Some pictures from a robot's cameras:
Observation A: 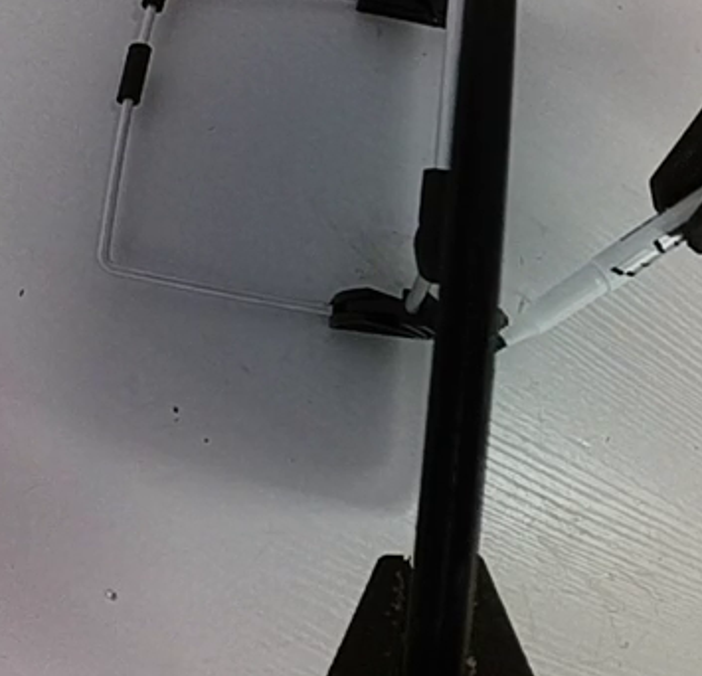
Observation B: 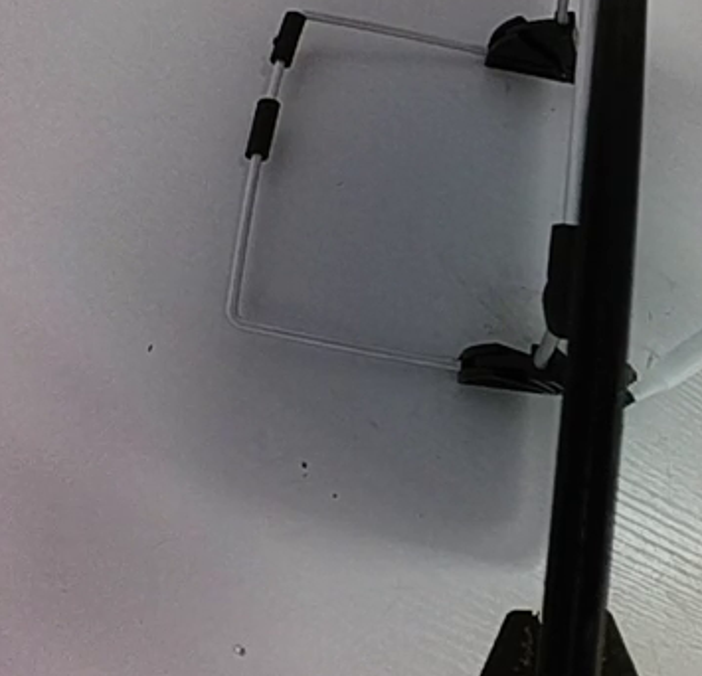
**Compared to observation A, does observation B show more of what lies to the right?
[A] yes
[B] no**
B

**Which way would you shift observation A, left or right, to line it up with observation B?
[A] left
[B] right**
B

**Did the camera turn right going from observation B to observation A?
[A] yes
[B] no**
A

